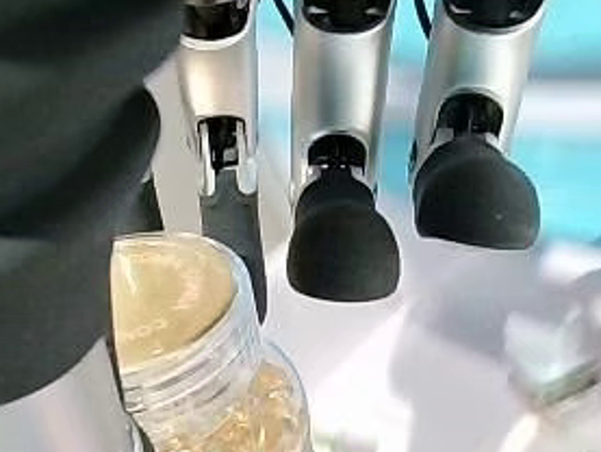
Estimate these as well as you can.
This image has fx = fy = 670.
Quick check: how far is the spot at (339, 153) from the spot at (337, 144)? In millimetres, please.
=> approximately 2 millimetres
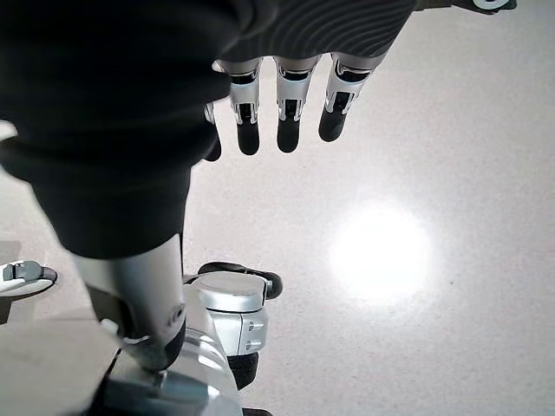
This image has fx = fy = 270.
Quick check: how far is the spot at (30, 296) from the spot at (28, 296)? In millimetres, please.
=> approximately 6 millimetres
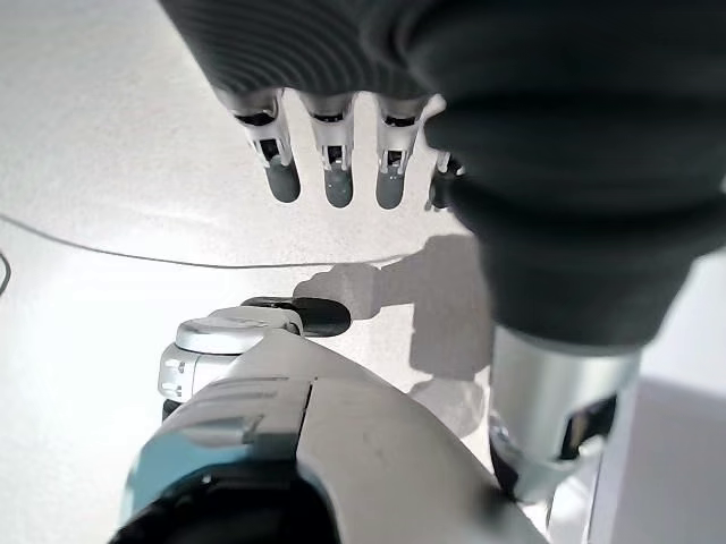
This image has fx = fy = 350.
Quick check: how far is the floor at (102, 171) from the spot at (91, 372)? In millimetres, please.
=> approximately 342 millimetres
